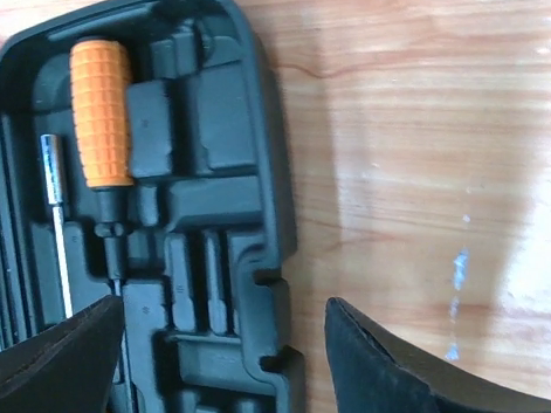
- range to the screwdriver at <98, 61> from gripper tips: 12.0 centimetres
